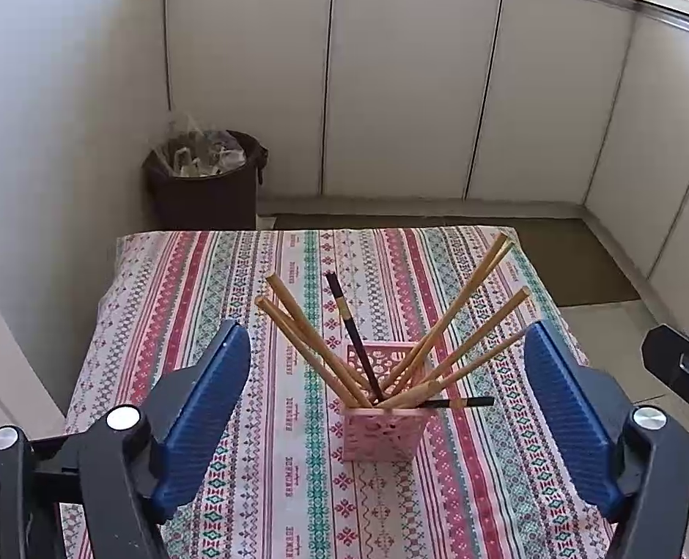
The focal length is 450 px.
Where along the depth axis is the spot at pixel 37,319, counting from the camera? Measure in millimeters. 513 millimeters
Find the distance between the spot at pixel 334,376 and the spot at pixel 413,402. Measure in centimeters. 7 centimeters
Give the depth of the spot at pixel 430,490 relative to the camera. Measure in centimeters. 39 centimeters
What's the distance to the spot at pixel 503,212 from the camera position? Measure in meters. 1.28 meters
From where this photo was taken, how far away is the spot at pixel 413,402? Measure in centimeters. 35 centimeters
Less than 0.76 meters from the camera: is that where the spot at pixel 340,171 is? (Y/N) N
